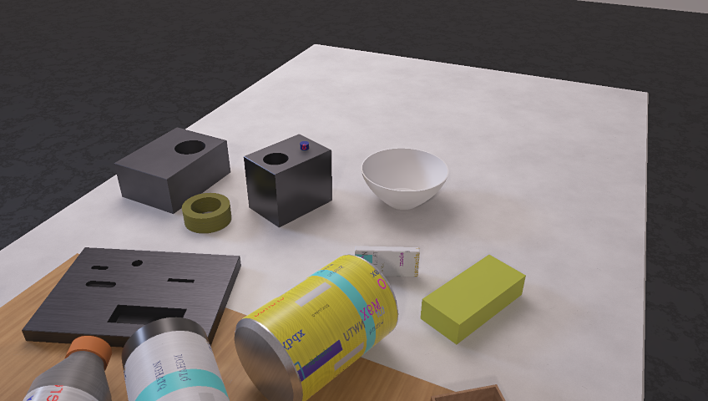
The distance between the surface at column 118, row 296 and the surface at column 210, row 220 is 128 mm.
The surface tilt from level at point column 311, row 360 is 62 deg.
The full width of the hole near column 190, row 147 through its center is 35 mm.
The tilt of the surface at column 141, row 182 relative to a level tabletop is 90 deg.
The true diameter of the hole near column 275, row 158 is 27 mm.
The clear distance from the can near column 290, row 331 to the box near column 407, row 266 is 45 mm.
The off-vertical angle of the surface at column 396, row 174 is 40 deg.
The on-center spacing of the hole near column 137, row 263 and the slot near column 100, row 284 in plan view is 38 mm.
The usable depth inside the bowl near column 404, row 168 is 39 mm.
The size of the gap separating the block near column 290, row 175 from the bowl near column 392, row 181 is 32 mm.
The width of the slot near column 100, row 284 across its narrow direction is 8 mm.
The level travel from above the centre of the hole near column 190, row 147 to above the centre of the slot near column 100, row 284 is 208 mm.
